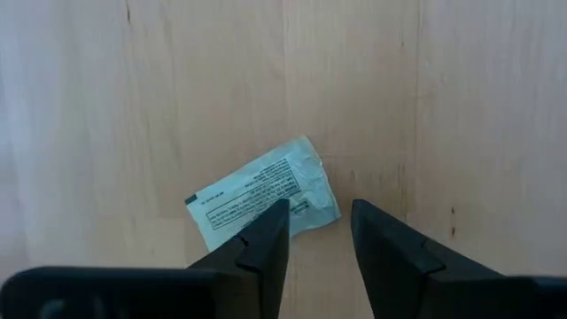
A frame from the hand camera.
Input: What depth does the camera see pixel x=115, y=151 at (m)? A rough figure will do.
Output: 0.12 meters
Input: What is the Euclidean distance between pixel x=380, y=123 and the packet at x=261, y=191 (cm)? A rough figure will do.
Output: 5 centimeters
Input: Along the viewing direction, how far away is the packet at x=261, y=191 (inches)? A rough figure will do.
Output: 4 inches
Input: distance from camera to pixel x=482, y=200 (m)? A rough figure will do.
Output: 0.09 meters
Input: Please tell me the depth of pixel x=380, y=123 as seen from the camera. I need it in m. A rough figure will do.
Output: 0.10 meters
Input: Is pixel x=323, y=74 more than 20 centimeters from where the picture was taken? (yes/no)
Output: no
